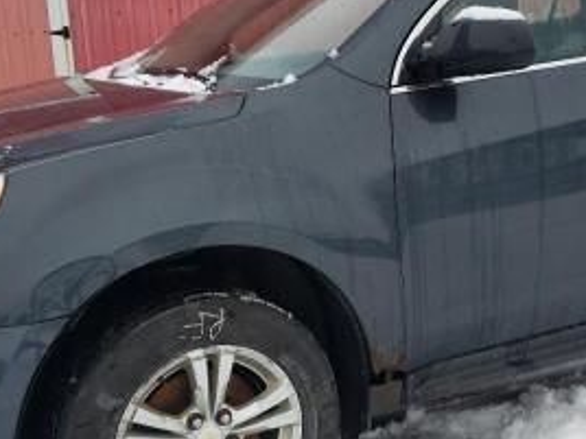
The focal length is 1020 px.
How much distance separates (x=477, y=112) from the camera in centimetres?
291

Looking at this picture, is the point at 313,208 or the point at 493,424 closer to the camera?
the point at 313,208

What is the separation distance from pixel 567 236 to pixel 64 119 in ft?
4.87

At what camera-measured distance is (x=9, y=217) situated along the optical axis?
2.48 metres

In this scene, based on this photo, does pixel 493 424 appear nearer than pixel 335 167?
No

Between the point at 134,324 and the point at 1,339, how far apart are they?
31 centimetres

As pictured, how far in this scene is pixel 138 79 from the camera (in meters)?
3.36

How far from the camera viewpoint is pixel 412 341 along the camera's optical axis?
2.90 m

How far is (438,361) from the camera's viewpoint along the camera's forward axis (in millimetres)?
2965

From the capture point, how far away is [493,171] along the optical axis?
9.56 ft

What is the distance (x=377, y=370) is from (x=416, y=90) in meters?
0.80

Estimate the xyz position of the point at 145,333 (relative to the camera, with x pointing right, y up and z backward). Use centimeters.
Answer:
(-36, -28, -257)

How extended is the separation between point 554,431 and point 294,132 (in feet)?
4.70

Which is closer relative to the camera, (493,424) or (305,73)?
(305,73)

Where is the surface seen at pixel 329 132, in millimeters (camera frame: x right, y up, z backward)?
(99, 234, -2767)

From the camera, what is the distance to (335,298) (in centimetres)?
283

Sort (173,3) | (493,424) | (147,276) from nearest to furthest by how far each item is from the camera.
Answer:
(147,276) → (493,424) → (173,3)

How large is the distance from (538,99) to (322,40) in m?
0.66

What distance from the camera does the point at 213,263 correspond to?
9.17 feet

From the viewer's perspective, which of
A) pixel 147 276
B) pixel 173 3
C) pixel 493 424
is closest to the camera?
pixel 147 276

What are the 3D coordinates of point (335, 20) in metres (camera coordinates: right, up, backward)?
(0.13, 0.58, -3.03)

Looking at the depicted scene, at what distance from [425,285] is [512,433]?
860 millimetres

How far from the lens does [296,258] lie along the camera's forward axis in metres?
2.72
